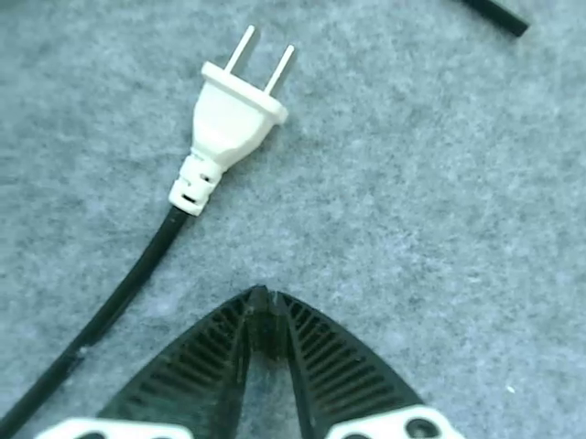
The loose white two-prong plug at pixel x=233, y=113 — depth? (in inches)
4.3 in, roughly.
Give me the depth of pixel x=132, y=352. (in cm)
It's roughly 11.8 cm from the lens.
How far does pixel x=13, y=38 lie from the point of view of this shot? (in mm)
119 mm, roughly.
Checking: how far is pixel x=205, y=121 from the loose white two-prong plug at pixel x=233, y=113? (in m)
Best guess: 0.008 m.
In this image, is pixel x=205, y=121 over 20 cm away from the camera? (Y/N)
N.
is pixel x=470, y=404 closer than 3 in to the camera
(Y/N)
N.
